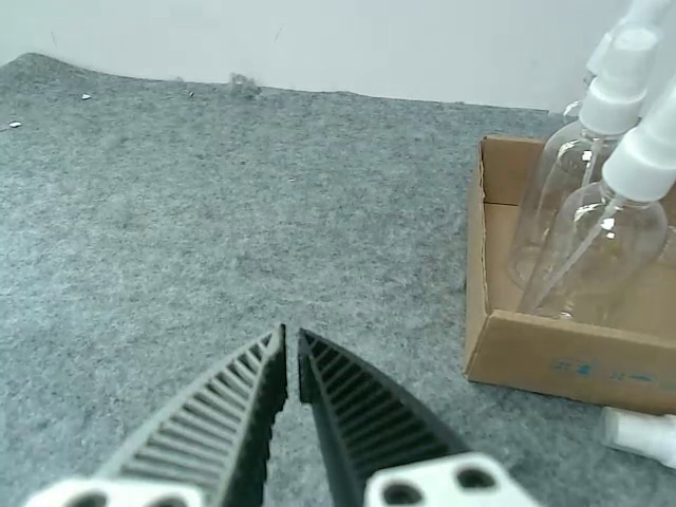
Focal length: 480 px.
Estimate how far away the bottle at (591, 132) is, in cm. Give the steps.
Real size: about 13.1 cm
Edges: (509, 258), (656, 33)
Size in the image = sqrt((656 - 509)^2 + (258 - 33)^2) = 269 px
Depth = focal length * real size / size in the image = 480 * 13.1 / 269 = 23.4 cm
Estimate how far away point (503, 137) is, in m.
0.299
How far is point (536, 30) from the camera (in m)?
0.396
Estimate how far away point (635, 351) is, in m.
0.189
